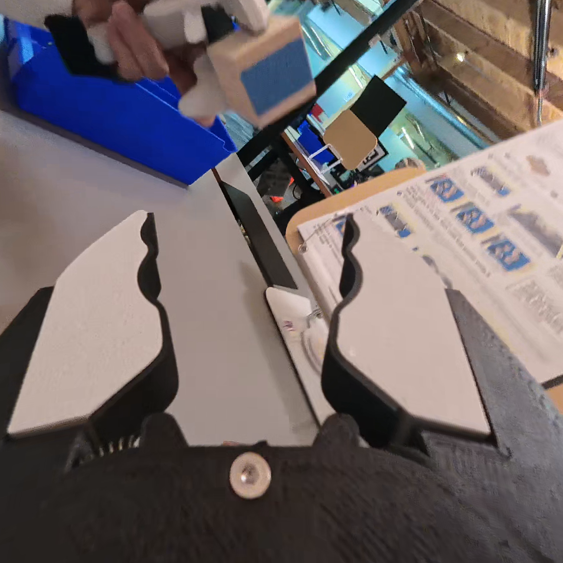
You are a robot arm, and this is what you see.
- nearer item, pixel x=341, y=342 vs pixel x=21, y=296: pixel x=341, y=342
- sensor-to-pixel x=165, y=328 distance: 7.9 centimetres
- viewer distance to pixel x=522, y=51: 477.8 centimetres
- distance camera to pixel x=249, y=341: 44.5 centimetres
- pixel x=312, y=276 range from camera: 45.7 centimetres
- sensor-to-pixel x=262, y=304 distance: 52.8 centimetres
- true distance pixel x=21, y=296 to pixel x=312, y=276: 31.3 centimetres
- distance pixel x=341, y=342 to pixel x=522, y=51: 659.4 centimetres
